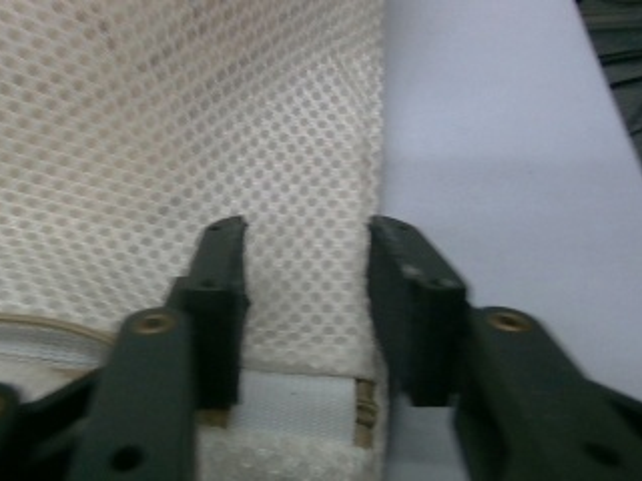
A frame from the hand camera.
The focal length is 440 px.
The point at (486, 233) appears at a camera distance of 0.141 m.
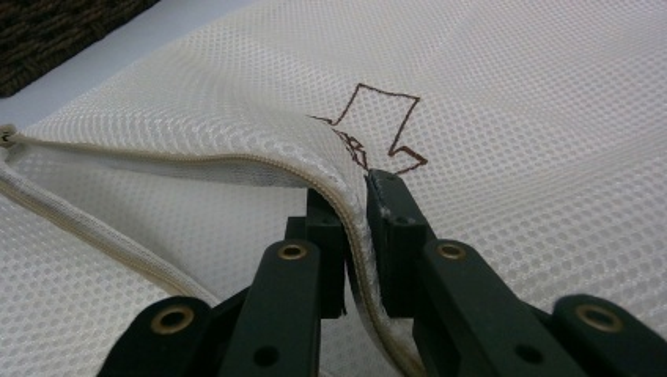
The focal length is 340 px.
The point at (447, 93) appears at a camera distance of 0.179 m.
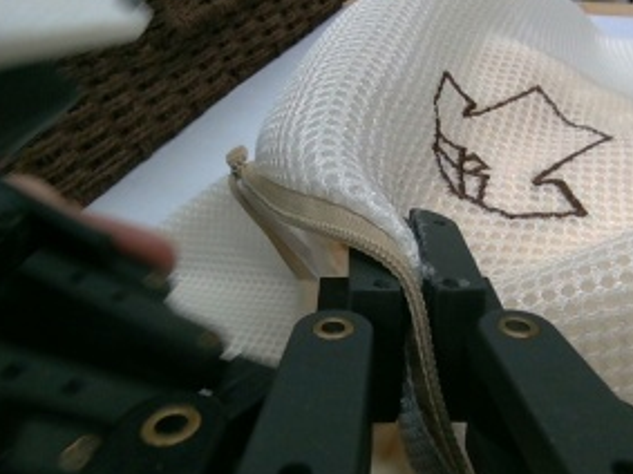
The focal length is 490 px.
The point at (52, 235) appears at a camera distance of 0.121 m.
